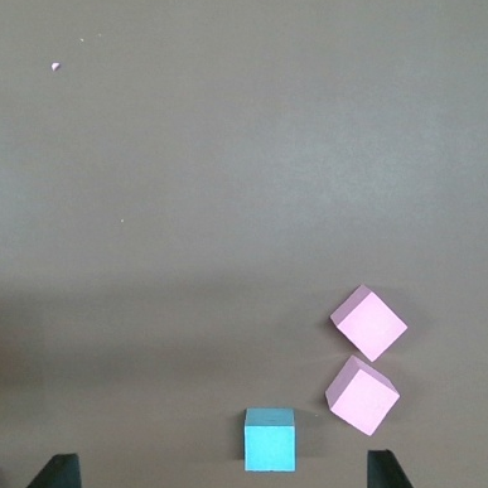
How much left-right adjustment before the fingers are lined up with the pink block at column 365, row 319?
Right by 5.5in

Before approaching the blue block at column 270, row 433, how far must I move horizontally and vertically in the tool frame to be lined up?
Right by 1.2in, down by 6.9in

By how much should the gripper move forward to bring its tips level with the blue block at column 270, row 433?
16.2in

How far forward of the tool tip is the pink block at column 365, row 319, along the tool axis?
15.9in

